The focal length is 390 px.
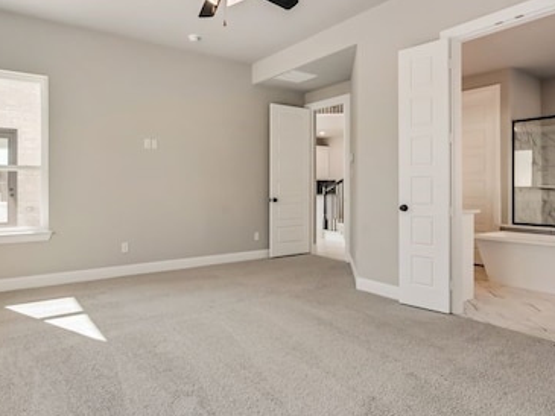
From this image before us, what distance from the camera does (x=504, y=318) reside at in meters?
3.45

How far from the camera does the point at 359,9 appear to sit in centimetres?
400

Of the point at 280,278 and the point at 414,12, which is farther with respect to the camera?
the point at 280,278

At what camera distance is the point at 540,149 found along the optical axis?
5309mm

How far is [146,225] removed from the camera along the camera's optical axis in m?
4.90

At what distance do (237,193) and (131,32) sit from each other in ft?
8.36

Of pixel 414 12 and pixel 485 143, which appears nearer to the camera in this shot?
pixel 414 12

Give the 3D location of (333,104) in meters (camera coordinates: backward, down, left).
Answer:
(-6.09, -1.66, -0.87)

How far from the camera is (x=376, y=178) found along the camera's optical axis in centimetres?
409

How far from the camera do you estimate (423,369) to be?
2.46m

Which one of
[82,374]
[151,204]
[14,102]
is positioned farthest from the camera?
[151,204]

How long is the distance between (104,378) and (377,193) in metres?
2.96

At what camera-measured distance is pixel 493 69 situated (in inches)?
210

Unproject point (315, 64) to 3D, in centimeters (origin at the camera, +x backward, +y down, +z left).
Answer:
(-492, -186, -47)

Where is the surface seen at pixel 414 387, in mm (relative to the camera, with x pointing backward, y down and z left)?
(-2242, 980, -743)

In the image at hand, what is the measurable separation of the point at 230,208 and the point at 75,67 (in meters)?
2.69

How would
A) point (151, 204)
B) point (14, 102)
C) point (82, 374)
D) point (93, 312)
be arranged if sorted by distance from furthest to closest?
point (151, 204)
point (14, 102)
point (93, 312)
point (82, 374)

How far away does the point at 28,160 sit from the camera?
4083mm

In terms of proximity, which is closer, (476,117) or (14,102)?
(14,102)

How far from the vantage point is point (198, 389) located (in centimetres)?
217

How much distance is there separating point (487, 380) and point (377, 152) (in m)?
2.31

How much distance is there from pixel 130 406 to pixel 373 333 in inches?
70.7

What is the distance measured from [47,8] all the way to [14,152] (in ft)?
5.10
